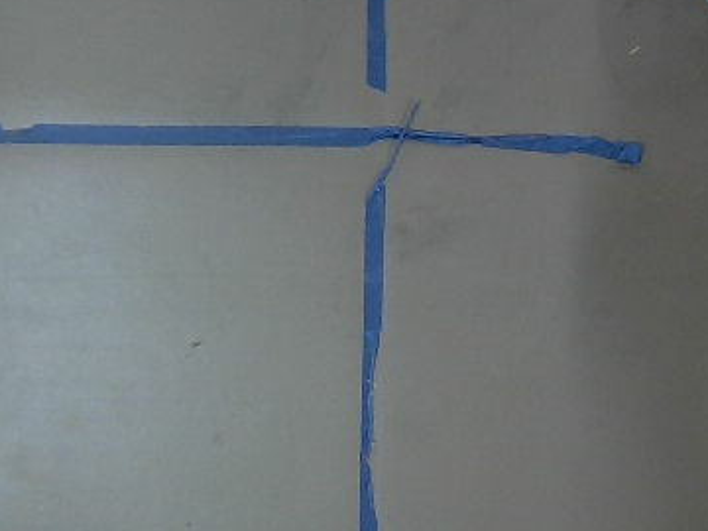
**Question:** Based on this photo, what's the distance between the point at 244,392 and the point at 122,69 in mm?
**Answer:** About 180 millimeters, straight-line.

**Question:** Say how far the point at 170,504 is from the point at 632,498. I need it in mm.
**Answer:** roughly 253 millimeters

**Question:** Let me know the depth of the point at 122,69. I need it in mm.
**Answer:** About 463 millimeters.

